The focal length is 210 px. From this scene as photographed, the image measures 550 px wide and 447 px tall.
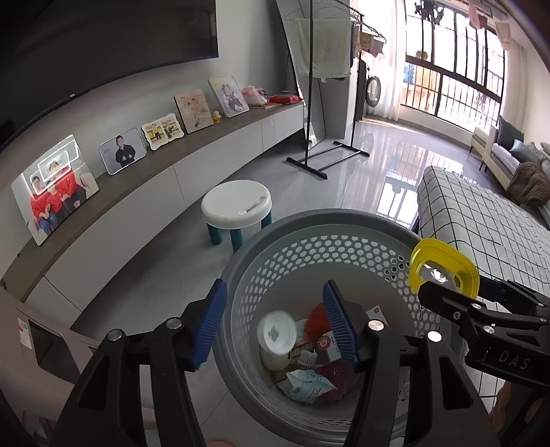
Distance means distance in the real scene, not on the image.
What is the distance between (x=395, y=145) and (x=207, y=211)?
2005 millimetres

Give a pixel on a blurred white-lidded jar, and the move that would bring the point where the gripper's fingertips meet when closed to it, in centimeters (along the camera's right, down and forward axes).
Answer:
(276, 332), offset (0.3, 12.2, 16.6)

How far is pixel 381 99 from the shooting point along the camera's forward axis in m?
2.375

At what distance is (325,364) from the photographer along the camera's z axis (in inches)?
10.66

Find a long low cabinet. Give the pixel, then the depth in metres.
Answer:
[192,165], 0.675 metres

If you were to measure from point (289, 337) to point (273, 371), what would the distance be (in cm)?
6.3

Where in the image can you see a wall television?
[103,41]

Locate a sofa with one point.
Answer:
[505,151]

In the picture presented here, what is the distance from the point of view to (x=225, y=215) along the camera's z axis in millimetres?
673

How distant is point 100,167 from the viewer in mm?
566

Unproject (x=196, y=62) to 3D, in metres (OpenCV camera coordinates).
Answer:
(-0.389, -0.821, 0.739)

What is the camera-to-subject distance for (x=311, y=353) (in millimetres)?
295

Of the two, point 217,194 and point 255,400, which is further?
point 217,194

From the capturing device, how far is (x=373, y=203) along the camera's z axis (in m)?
1.062

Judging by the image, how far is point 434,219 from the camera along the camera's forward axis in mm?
320

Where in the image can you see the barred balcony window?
[453,69]

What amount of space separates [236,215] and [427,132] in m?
3.348

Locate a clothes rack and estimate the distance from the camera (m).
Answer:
(310, 97), 0.989 m

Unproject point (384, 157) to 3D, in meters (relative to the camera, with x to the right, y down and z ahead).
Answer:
(0.918, -0.609, 1.536)

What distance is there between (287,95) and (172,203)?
105.4 cm

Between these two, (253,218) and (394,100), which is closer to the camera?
(253,218)

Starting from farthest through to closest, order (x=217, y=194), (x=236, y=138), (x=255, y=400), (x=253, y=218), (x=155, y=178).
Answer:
(x=236, y=138) → (x=217, y=194) → (x=253, y=218) → (x=155, y=178) → (x=255, y=400)

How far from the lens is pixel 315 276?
1.052 ft
